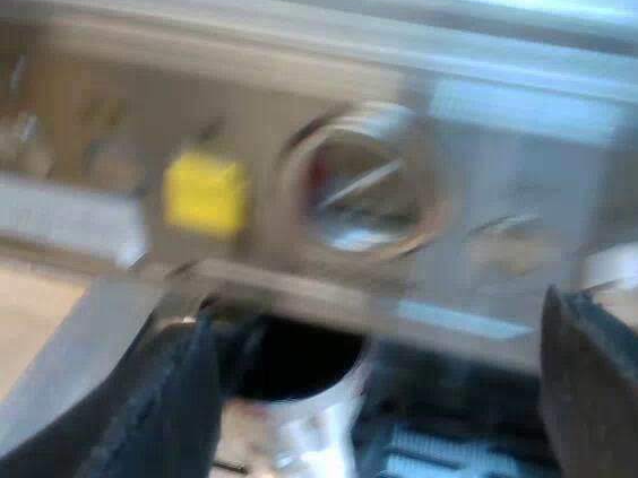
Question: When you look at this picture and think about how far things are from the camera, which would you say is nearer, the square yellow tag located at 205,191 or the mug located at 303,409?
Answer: It's the square yellow tag.

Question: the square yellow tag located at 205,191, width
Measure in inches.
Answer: About 1.0 in.

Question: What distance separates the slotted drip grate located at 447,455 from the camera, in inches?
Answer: 16.0 in from the camera.

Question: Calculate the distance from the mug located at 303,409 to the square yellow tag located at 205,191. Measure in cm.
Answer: It comes to 14.2 cm.

